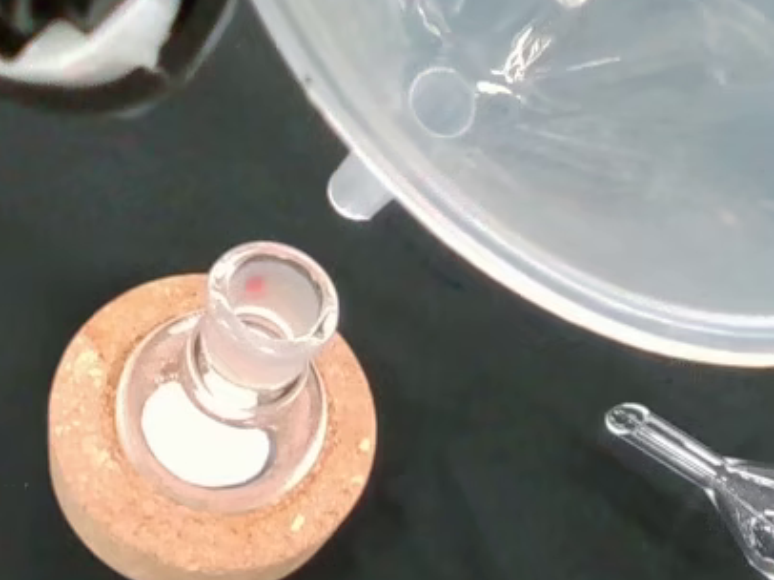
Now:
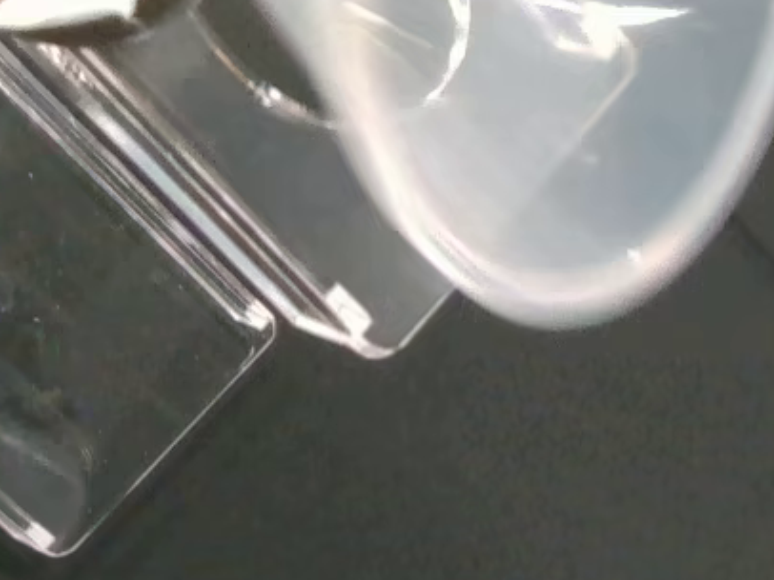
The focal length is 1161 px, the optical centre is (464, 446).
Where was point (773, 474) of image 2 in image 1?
out of view
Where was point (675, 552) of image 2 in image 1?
out of view
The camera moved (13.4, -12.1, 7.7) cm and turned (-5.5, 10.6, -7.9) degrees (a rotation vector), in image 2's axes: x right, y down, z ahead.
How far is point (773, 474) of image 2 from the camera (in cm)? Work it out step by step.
Match in image 1: out of view, so can't triangulate
Estimated depth ~ 45.7 cm
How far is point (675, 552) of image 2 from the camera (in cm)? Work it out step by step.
Match in image 1: out of view, so can't triangulate
Estimated depth ~ 42.5 cm
